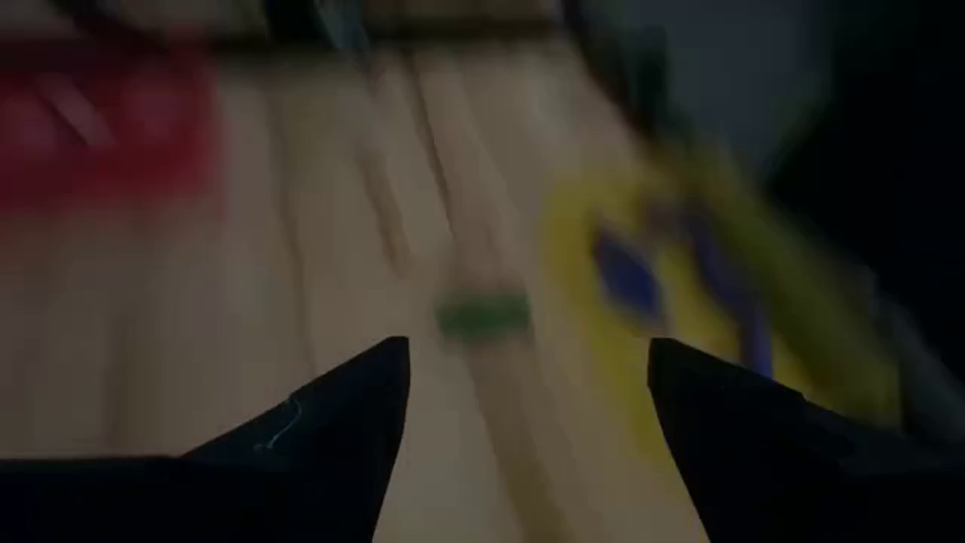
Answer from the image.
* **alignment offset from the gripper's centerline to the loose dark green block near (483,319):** left 1.3 centimeters; down 12.7 centimeters
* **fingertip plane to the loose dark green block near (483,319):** 28.2 centimeters
